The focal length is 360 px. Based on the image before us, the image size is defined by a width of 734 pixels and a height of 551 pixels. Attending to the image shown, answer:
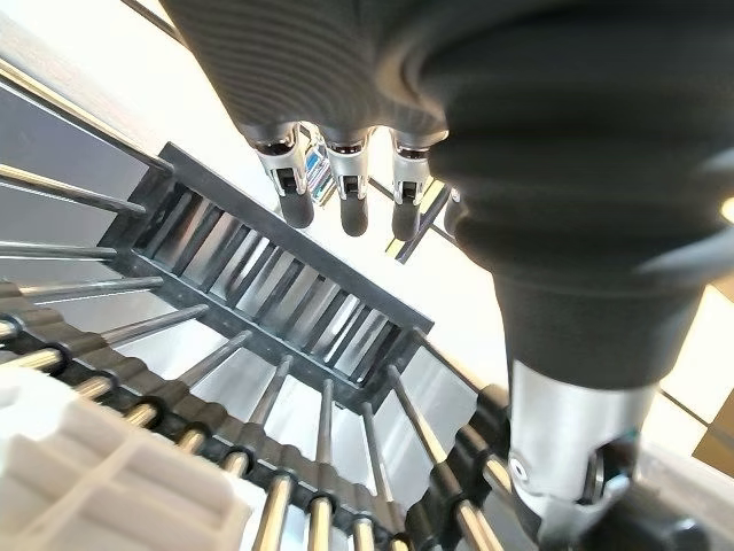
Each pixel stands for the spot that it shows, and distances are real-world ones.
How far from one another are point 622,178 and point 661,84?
0.034 ft

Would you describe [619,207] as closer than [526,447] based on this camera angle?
Yes

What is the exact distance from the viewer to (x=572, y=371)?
0.211ft

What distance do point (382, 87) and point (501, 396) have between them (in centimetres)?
10.4

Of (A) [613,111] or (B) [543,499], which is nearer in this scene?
(A) [613,111]

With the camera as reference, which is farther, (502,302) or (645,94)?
(502,302)

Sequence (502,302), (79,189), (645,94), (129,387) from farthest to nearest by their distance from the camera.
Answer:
1. (79,189)
2. (129,387)
3. (502,302)
4. (645,94)

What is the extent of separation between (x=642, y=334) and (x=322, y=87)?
0.07 metres

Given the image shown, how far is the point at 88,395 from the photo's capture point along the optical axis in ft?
0.35

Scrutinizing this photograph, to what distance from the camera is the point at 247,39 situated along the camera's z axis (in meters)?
0.07

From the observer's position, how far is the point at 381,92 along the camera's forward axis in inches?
2.85

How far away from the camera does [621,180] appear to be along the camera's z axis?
0.05 metres

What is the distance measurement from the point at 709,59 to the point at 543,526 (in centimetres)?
9.3

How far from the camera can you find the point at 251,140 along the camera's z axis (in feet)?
0.37

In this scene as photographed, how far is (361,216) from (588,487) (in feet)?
0.49

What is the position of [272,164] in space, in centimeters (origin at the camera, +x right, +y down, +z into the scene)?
(-3.9, -5.0, 13.8)

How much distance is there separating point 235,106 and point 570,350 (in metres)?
0.09

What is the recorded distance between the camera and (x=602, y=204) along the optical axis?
0.160 ft

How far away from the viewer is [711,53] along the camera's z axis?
0.120 feet

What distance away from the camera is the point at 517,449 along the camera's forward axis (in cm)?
8.2

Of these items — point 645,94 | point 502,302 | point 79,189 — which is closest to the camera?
point 645,94

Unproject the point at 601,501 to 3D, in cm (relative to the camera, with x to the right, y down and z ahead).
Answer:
(4.8, 4.3, 7.6)

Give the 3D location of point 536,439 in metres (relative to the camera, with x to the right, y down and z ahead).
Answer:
(0.034, 0.030, 0.076)
